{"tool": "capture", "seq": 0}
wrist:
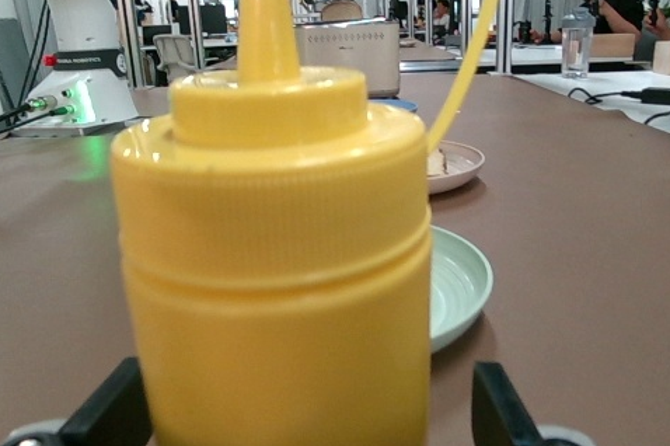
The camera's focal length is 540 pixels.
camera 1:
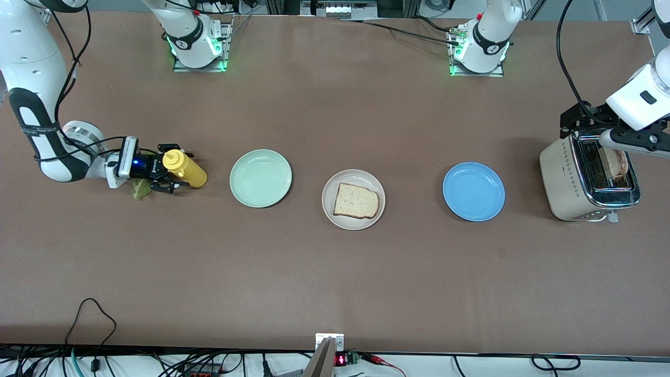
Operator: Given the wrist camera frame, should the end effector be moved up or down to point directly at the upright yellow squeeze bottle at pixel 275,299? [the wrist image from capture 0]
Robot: Go up to aim at the upright yellow squeeze bottle at pixel 275,299.
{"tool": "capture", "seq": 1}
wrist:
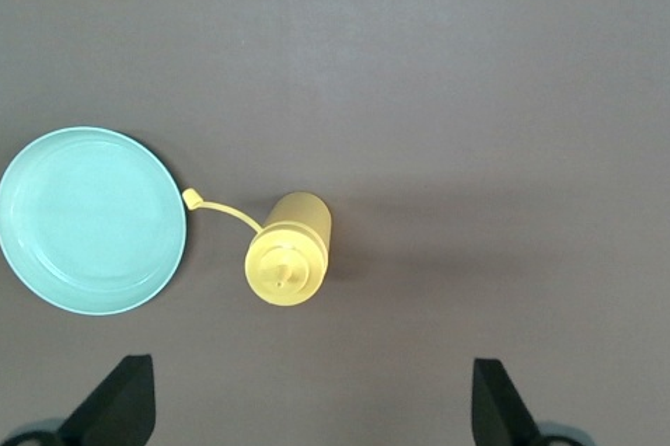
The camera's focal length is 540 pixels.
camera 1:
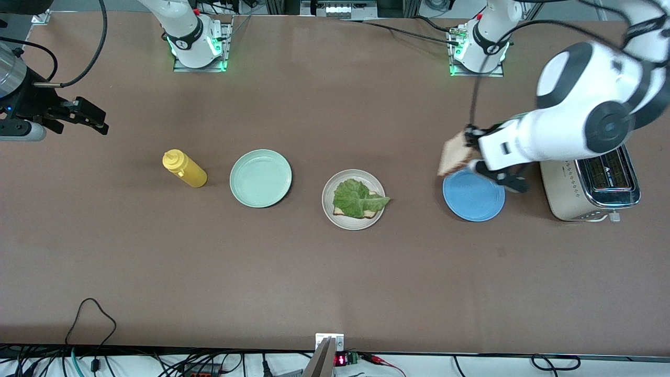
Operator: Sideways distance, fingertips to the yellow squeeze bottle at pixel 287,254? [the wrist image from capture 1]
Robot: Maybe 3.5 centimetres left.
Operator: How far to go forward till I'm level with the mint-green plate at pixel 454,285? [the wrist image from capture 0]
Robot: I'd say 19.2 centimetres.
